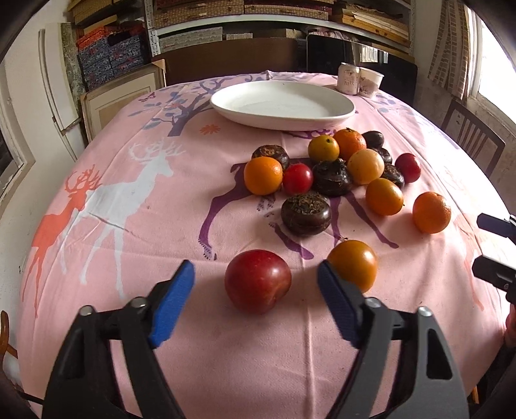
Input: Quick one: depth of the small orange fruit (millimetres)? Tell me briefly.
Output: Looks like 107 mm.
Input: Quick one: depth of the red plum (millimetres)? Tell me briefly.
Output: Looks like 101 mm.
Input: Give me the width of the red plum, please. (Unit: millimetres) Tell me briefly.
Output: The red plum: about 39 mm.
